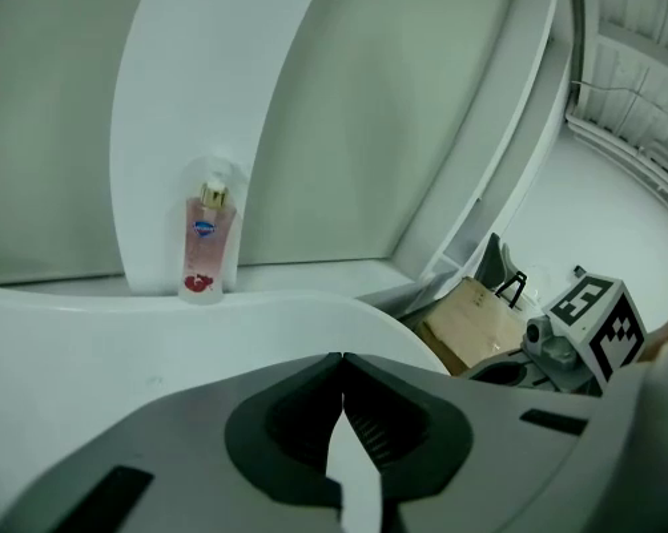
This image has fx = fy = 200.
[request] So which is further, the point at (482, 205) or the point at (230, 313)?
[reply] The point at (482, 205).
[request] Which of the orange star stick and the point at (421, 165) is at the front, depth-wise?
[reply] I don't see the orange star stick anywhere in the frame.
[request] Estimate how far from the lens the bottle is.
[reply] 27.0 centimetres.
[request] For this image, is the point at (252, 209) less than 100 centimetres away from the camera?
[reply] Yes.
